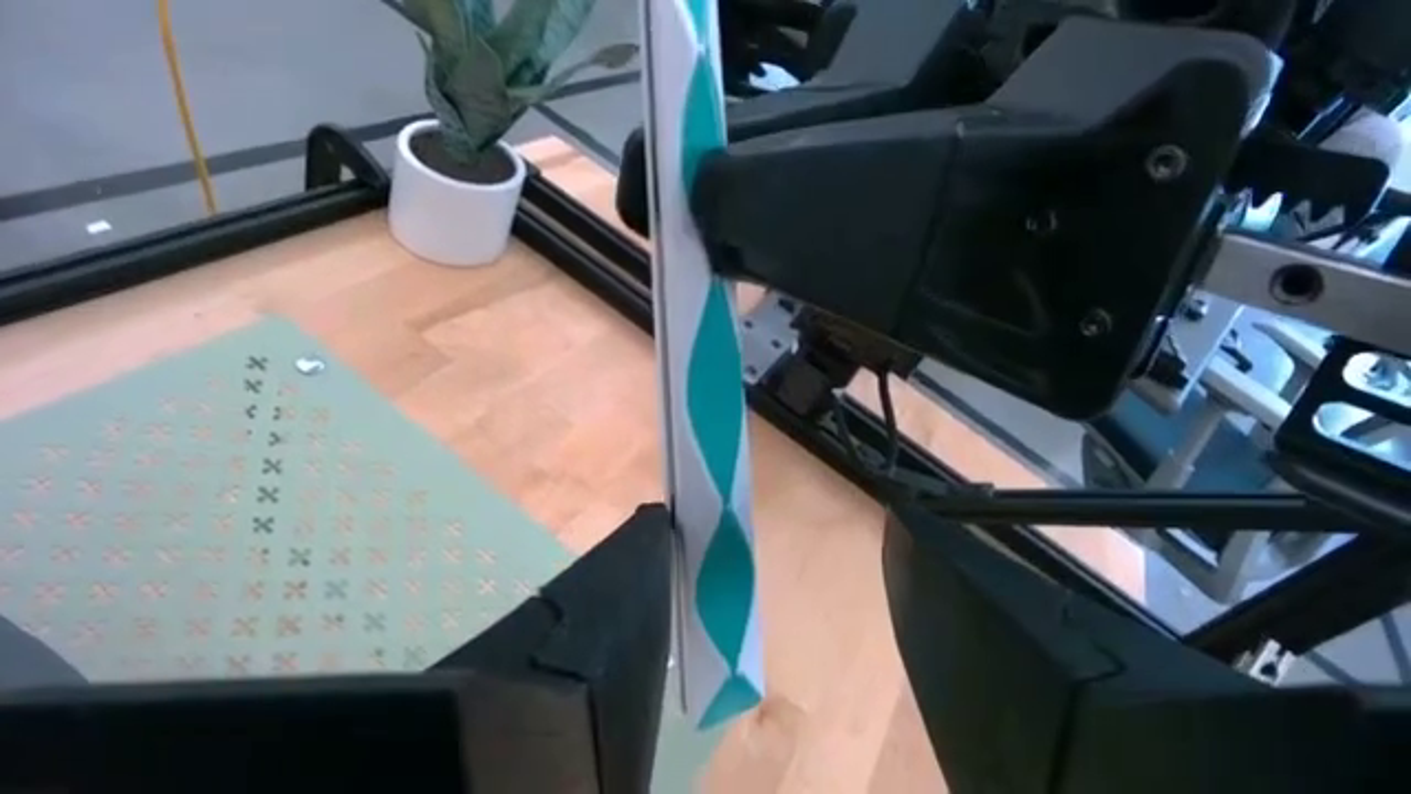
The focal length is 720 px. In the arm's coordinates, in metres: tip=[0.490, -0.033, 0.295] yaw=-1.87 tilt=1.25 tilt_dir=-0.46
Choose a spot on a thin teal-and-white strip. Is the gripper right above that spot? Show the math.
Thin teal-and-white strip: pixel (704, 398)
Spot straight below the gripper: (763, 544)
Offset right in the picture ≈ -0.019 m
Offset up in the picture ≈ 0.005 m
Picture right, in the arm's axes = (cos(yaw), sin(yaw)) = (cos(-1.87), sin(-1.87)) = (-0.295, -0.956)
Picture up, in the arm's axes = (-sin(yaw), cos(yaw)) = (0.956, -0.295)
Move = offset right × picture right + offset up × picture up = -0.019 × (-0.295, -0.956) + 0.005 × (0.956, -0.295) = (0.010, 0.017) m
Goal = tip + move = (0.490, -0.033) + (0.010, 0.017) = (0.500, -0.016) m
Distance to move = √(0.010² + 0.017²) = 0.01972 m
Lined up (within 0.02 m)? 0.01972 < 0.02, so yes
